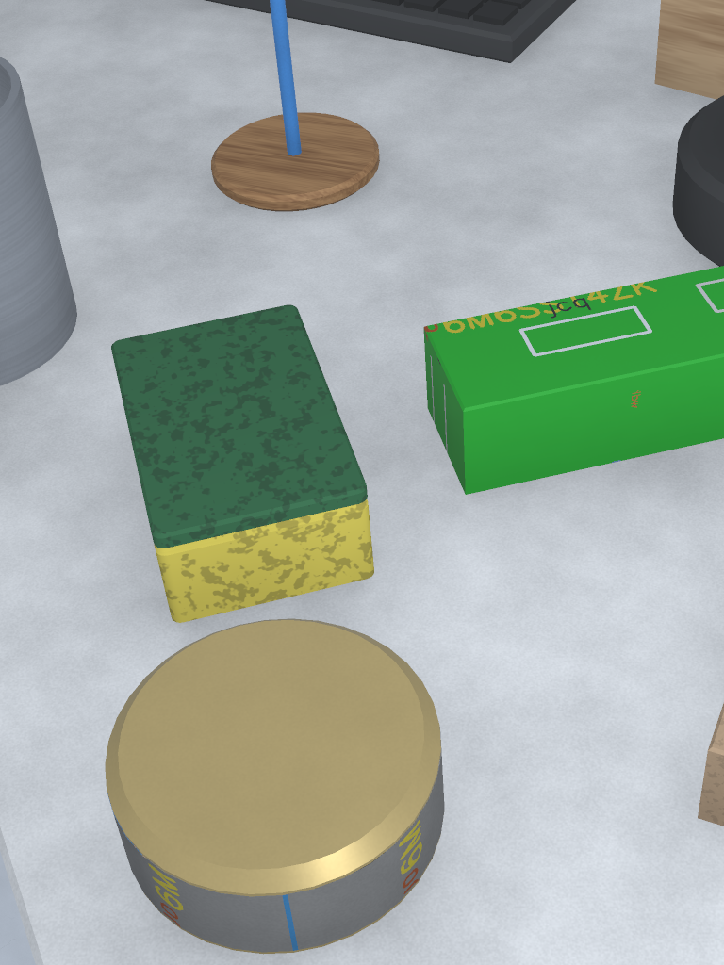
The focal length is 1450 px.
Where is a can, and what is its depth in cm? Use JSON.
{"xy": [277, 784], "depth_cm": 35.3}
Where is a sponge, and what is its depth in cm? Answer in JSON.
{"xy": [242, 463], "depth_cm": 43.4}
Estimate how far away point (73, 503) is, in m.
0.484
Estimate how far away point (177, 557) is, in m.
0.420
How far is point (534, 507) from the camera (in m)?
0.467
